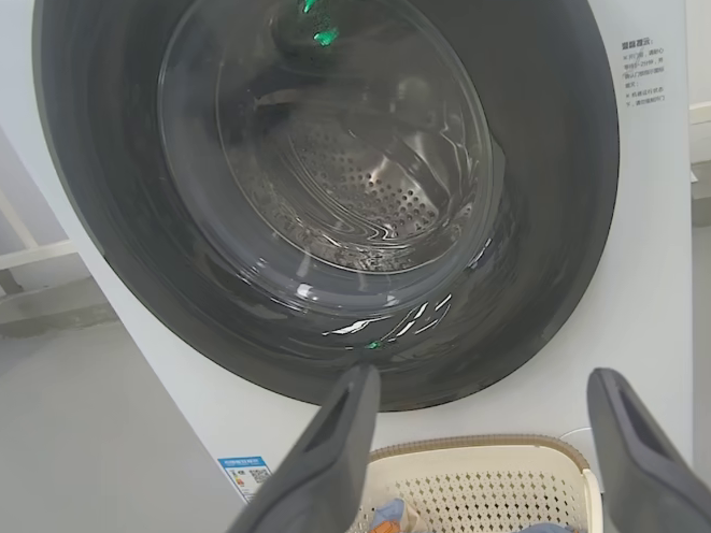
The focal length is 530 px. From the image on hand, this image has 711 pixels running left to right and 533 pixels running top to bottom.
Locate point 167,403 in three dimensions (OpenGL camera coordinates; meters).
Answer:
(-0.402, -0.298, -1.205)

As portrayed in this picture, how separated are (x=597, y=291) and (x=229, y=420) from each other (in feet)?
1.525

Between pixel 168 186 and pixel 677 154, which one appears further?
pixel 168 186

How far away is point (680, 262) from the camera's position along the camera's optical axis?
16.78 inches

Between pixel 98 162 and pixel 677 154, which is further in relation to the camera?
pixel 98 162

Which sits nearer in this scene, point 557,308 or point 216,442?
point 557,308

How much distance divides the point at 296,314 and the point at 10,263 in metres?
1.878

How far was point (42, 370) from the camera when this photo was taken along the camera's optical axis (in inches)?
65.48

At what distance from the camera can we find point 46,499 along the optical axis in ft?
3.393

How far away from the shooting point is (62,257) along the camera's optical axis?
6.646 ft

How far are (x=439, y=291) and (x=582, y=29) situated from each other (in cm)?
25.7

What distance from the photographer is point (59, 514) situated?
38.39 inches

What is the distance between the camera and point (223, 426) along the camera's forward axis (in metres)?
0.683

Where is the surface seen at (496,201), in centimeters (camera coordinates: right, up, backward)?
(11.9, 5.7, -45.2)

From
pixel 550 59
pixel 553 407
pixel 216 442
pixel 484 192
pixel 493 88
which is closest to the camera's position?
pixel 550 59

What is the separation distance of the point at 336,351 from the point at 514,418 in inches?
8.25

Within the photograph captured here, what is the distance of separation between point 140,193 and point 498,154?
0.331 metres

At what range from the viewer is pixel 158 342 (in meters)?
0.644

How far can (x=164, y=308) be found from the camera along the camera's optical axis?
57.8 centimetres

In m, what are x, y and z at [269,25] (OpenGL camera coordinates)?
(-0.065, 0.189, -0.465)

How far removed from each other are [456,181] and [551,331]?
16.0 centimetres

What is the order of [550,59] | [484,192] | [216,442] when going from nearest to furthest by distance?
[550,59], [484,192], [216,442]

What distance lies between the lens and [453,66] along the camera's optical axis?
0.418 metres
